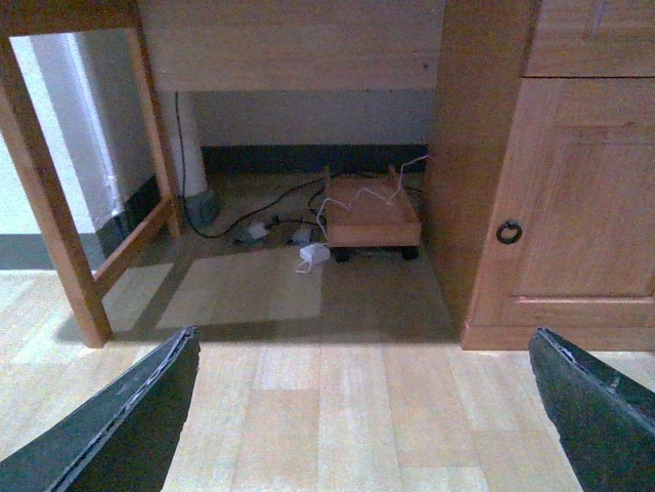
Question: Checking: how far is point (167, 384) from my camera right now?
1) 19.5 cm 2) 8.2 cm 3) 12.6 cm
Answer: 2

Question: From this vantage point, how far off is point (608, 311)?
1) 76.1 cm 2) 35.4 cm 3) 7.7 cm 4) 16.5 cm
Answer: 1

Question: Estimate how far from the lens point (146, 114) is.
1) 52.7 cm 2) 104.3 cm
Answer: 2

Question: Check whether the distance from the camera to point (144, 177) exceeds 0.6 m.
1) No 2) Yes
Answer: 2

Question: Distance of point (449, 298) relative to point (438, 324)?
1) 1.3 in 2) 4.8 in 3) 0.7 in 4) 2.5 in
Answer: 4

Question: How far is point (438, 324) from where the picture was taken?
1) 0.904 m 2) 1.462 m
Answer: 1

